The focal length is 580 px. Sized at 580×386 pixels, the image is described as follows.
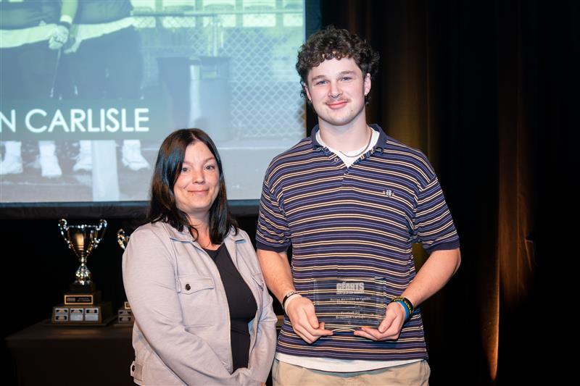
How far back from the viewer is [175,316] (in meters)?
1.71

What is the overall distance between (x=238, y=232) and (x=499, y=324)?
1809 mm

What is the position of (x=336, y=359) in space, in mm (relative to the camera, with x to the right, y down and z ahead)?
(128, 464, 1626)

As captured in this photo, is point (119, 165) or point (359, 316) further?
point (119, 165)

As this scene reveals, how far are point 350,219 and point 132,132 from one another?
213 cm

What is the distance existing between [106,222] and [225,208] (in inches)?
57.7

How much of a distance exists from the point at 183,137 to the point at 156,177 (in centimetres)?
16

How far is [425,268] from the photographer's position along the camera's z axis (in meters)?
1.70

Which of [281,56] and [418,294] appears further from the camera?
[281,56]

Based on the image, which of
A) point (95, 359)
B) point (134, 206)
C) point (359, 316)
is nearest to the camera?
point (359, 316)

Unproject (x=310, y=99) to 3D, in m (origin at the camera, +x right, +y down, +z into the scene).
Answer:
(0.07, -0.30, 1.86)

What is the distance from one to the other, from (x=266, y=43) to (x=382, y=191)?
2.04 meters

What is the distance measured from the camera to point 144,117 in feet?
11.4

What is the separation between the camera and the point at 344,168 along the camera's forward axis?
1728mm

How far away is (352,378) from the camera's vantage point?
5.31 ft

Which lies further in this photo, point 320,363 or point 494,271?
point 494,271

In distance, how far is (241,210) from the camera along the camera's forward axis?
343 cm

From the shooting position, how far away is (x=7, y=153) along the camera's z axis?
345 cm

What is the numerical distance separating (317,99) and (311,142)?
154 mm

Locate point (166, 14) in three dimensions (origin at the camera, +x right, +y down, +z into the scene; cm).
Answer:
(-73, -105, 346)

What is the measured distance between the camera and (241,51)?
350cm

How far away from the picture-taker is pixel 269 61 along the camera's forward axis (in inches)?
138

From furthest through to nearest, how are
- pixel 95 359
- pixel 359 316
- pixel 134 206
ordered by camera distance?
pixel 134 206
pixel 95 359
pixel 359 316
